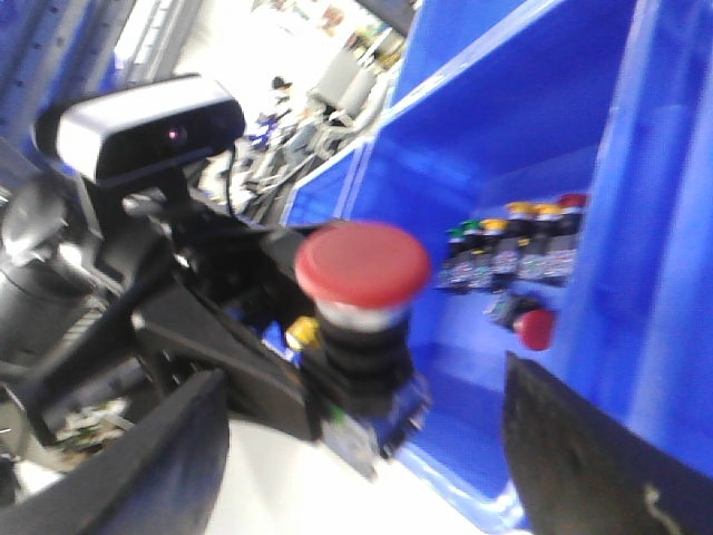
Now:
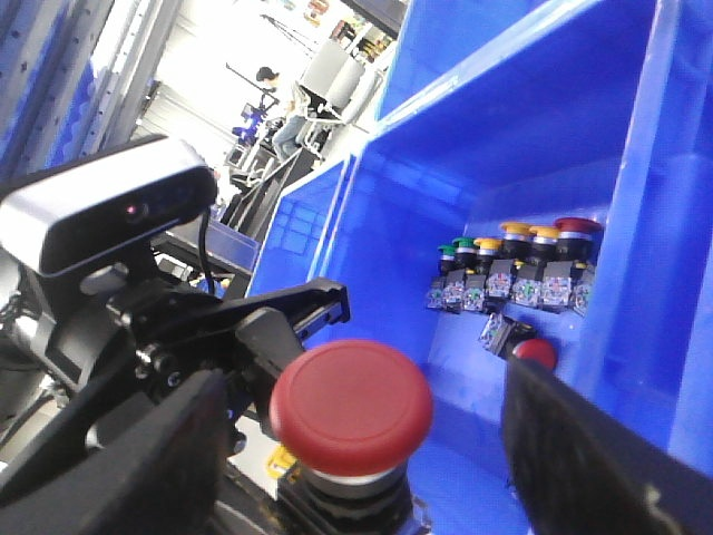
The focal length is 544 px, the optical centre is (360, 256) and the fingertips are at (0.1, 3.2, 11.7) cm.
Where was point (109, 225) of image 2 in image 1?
[153, 146]
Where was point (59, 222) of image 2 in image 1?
[111, 134]
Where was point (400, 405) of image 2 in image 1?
[402, 262]
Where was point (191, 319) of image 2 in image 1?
[221, 235]
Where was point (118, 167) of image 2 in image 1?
[160, 95]
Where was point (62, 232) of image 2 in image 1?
[114, 144]
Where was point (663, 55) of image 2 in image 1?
[650, 17]
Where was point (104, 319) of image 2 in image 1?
[145, 231]
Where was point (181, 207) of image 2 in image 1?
[213, 135]
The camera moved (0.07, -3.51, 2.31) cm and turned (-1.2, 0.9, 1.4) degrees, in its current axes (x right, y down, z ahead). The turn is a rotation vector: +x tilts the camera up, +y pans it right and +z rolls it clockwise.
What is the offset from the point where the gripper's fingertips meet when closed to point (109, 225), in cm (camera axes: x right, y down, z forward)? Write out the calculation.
In image 1: (153, 146)
Lens distortion: small
With the camera's turn undone = (153, 146) rotated by (1.2, -0.9, -1.4) degrees = (139, 139)
Shift in y = 139 − 225 = -86 px
Pixels from centre = 139 − 256 = -117 px
Depth = (focal length × move down − pixels from centre × move ahead) / shift = (544 × (-3.51) − (-117) × 2.31) / (-86) = (-1909.44 − (-270.27)) / (-86) = -1639.17 / (-86) = 19.1 cm
Right of the camera = (x − centre x) × depth / focal length = (109 − 360) × 19.1 / 544 = -8.8 cm
Down from the camera = (y − centre y) × depth / focal length = (225 − 256) × 19.1 / 544 = -1.1 cm
From the fingertips = (right, down, depth) − fingertips = (-8.8, -1.1, 19.1) − (0.1, 3.2, 11.7) = (-8.9, -4.3, 7.4) cm
If I closed now, would that point be between the fingertips? no
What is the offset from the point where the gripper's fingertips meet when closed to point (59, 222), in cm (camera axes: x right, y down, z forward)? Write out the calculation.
In image 1: (111, 134)
Lens distortion: small
With the camera's turn undone = (111, 134) rotated by (1.2, -0.9, -1.4) degrees = (96, 127)
Shift in y = 127 − 222 = -95 px
Pixels from centre = 127 − 256 = -129 px
Depth = (focal length × move down − pixels from centre × move ahead) / shift = (544 × (-3.51) − (-129) × 2.31) / (-95) = (-1909.44 − (-297.99)) / (-95) = -1611.45 / (-95) = 17.0 cm
Right of the camera ≈ -9.3 cm
Down from the camera ≈ -1.0 cm
From the fingertips = (right, down, depth) − fingertips = (-9.3, -1.0, 17.0) − (0.1, 3.2, 11.7) = (-9.4, -4.2, 5.3) cm
If I closed now, would that point be between the fingertips? no
